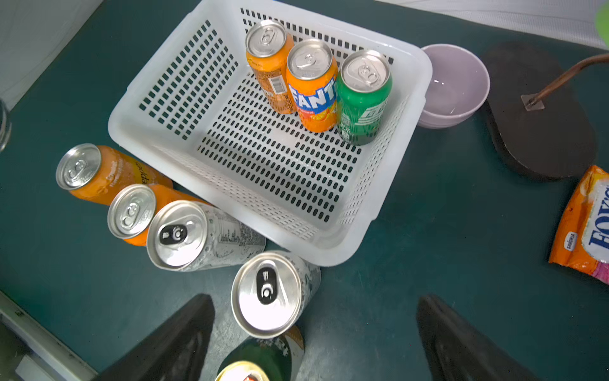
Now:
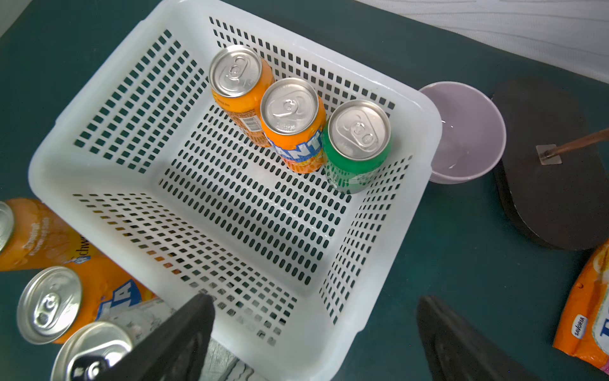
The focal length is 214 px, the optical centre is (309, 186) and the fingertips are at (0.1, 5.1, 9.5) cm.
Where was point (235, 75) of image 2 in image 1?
[265, 41]
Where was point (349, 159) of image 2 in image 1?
[358, 92]
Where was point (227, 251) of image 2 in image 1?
[258, 198]
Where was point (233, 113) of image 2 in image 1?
[264, 72]
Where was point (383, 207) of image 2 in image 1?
[387, 136]
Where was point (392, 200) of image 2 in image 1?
[394, 130]
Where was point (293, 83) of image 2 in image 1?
[311, 44]
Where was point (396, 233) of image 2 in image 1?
[398, 149]
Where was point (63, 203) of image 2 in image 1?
[135, 147]
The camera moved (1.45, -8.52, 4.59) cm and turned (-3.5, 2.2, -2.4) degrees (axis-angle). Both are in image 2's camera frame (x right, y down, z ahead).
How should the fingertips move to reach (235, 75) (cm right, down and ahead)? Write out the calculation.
Same point in image 1: (265, 41)
Lens distortion: small, but non-square pixels can throw off triangulation
Depth by eye ≈ 21.0 cm
Right of the camera ≈ -7.4 cm
Down from the camera ≈ -10.2 cm
Offset = (right, down, depth) - fingertips = (-7.4, -10.2, 21.0) - (0.1, 5.1, 9.5) = (-7.5, -15.3, 11.5) cm
Between the fingers? no
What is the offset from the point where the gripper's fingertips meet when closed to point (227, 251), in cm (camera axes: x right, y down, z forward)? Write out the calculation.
Same point in image 1: (258, 198)
Lens distortion: small
Without the rotation = (258, 198) rotated by (3.5, -2.2, 2.4) degrees = (249, 183)
Shift in y = 183 - 251 = -68 px
Pixels from centre = 183 - 186 = -3 px
Depth = (focal length × move down - pixels from centre × move ahead) / shift = (214 × (-8.52) - (-3) × 4.59) / (-68) = (-1823.28 - (-13.77)) / (-68) = -1809.51 / (-68) = 26.6 cm
Right of the camera ≈ -10.3 cm
Down from the camera ≈ 7.6 cm
Offset = (right, down, depth) - fingertips = (-10.3, 7.6, 26.6) - (0.1, 5.1, 9.5) = (-10.4, 2.5, 17.1) cm
Between the fingers? no
